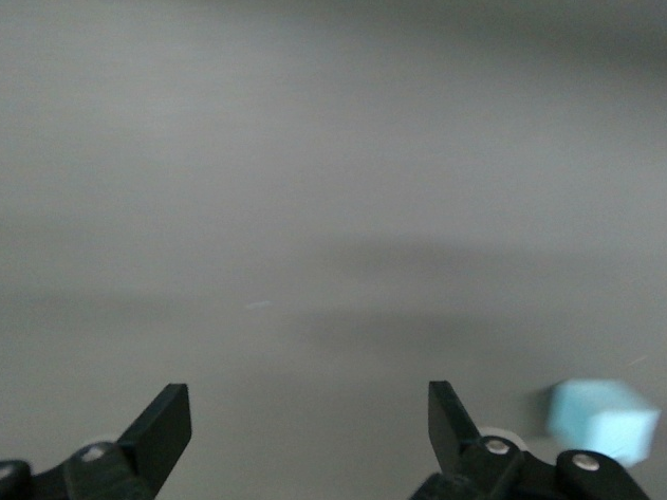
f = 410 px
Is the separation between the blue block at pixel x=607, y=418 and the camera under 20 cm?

No

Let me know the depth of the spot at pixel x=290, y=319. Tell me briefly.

Approximately 42.0 cm.

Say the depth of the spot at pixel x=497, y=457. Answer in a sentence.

The spot at pixel x=497, y=457 sits about 10.0 cm away.

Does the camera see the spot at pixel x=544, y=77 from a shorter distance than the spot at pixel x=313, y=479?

Yes

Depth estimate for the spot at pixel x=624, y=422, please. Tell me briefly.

Approximately 40.2 cm.

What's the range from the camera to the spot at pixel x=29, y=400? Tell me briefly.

42.4 cm or so.

